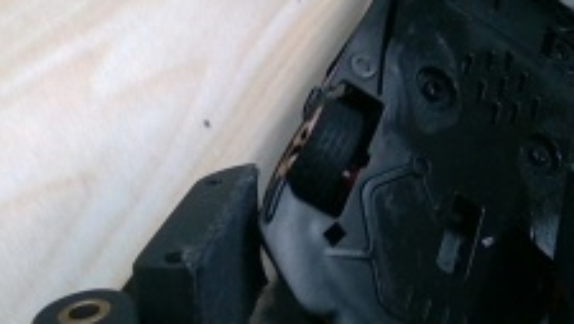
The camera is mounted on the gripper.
[request] Find how much deeper the spot at pixel (126, 169) is than the black toy car at (460, 156) in this image. (Unit: cm) Round it.
[reply] Just about 4 centimetres.
[request] How far back from the lens is the spot at pixel (258, 220) (cm)? Round it.
[reply] Approximately 9 centimetres.
[request] What depth would a depth sensor at the camera report for the spot at pixel (118, 266) (cm)? Round it.
[reply] 12 centimetres or so.
[request] distance from camera to the spot at pixel (294, 241) (cm)? Round it.
[reply] Its depth is about 8 centimetres.
